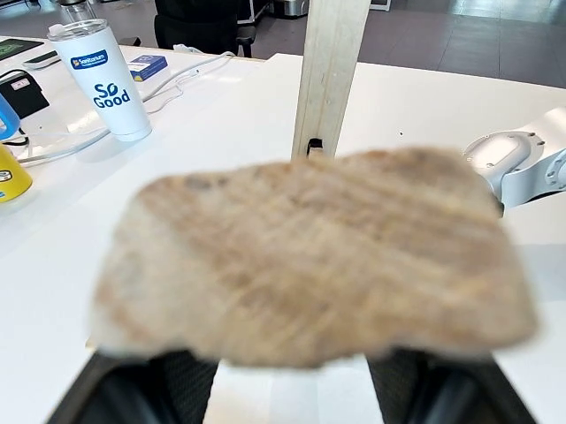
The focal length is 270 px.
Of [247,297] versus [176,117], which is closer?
[247,297]

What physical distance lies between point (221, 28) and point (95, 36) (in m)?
1.24

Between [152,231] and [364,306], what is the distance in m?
0.06

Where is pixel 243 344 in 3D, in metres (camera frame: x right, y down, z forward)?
(-0.010, 0.026, 0.061)

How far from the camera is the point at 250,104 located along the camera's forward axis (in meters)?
0.55

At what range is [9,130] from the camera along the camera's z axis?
35.5cm

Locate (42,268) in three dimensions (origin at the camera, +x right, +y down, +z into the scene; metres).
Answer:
(-0.291, 0.043, 0.315)

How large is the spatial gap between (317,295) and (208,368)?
0.04 m

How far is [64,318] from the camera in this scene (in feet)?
0.90

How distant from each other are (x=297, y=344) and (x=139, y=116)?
21.25 inches

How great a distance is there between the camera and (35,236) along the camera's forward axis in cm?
34.9

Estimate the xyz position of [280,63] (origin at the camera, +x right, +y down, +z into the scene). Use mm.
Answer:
(-20, -424, 675)

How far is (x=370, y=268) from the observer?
0.07m

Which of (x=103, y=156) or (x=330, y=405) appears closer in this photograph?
(x=330, y=405)

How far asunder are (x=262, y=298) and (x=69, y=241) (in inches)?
15.21

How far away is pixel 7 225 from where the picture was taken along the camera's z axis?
365 mm

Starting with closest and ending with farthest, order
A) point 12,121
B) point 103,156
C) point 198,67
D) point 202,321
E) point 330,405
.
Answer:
point 202,321
point 330,405
point 12,121
point 103,156
point 198,67

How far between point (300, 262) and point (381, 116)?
505 millimetres

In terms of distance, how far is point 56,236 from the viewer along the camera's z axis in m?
0.35

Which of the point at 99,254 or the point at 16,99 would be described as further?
the point at 16,99

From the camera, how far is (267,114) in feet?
1.69

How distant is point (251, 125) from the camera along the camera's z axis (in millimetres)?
493

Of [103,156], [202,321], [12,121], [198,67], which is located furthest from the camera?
[198,67]
